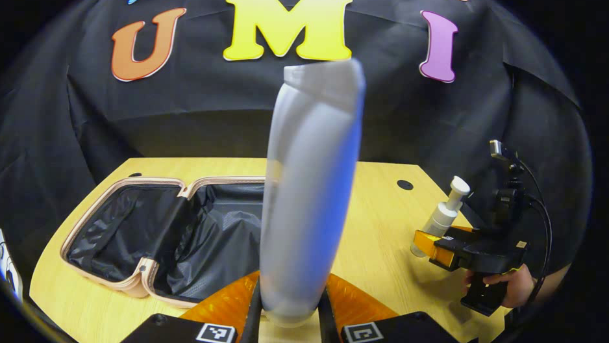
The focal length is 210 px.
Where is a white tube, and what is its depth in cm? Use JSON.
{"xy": [319, 106], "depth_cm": 6.3}
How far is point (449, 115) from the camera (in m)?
0.51
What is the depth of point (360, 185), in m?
0.52
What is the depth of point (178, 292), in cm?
22.6
